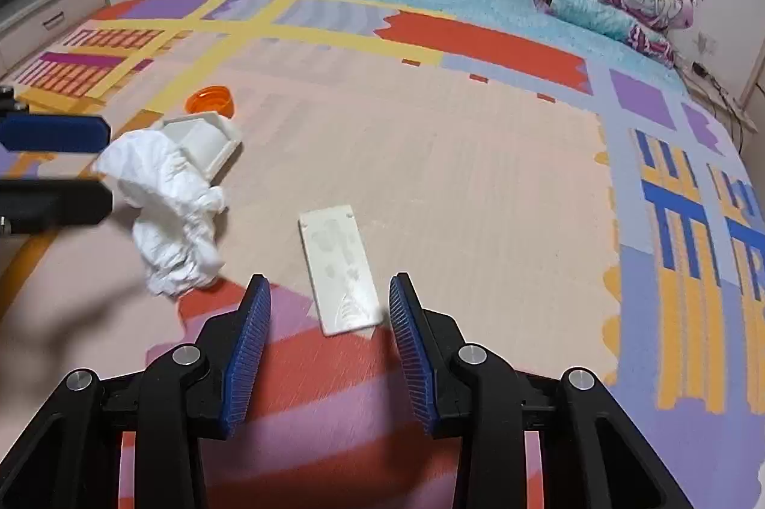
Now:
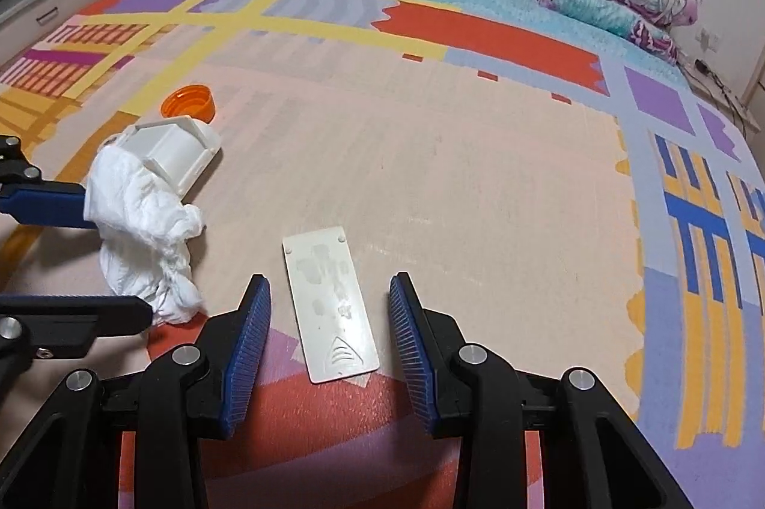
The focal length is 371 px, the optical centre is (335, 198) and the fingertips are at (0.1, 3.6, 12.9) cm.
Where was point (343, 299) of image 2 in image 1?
[351, 264]
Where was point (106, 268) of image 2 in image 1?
[140, 240]
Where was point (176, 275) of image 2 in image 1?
[198, 240]
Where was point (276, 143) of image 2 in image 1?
[290, 139]
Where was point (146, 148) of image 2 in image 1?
[177, 139]
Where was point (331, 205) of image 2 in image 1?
[340, 190]
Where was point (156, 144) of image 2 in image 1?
[186, 136]
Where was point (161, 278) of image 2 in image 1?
[188, 245]
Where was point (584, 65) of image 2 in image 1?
[571, 68]
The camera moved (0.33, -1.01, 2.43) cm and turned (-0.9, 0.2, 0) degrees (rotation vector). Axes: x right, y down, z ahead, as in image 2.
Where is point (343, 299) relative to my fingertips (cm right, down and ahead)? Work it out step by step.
In image 1: (351, 264)
Lens distortion: small
Without the rotation = (351, 264) rotated by (0.9, -0.2, 0) degrees = (350, 258)
Shift in y = 258 - 299 = -41 px
Pixels from centre = 258 - 198 = 60 px
Depth = (focal length · move down - pixels from centre · move ahead) / shift = (371 · (-1.01) - 60 · 2.43) / (-41) = (-374.71 - 145.8) / (-41) = -520.51 / (-41) = 12.7 cm
Right of the camera = (x - centre x) · depth / focal length = (343 - 335) · 12.7 / 371 = 0.3 cm
Down from the camera = (y - centre y) · depth / focal length = (299 - 198) · 12.7 / 371 = 3.5 cm
Offset = (right, down, depth) - fingertips = (0.3, 3.5, 12.7) - (0.1, 3.6, 12.9) = (0.2, -0.1, -0.2) cm
Between the fingers? yes
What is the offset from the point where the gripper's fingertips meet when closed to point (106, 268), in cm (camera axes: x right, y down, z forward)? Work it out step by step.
In image 1: (140, 240)
Lens distortion: too large to triangulate
Estimated depth ≈ 11.8 cm
Right of the camera ≈ -8.6 cm
Down from the camera ≈ 2.6 cm
Offset = (right, down, depth) - fingertips = (-8.6, 2.6, 11.8) - (0.1, 3.6, 12.9) = (-8.7, -1.0, -1.1) cm
Between the fingers? no
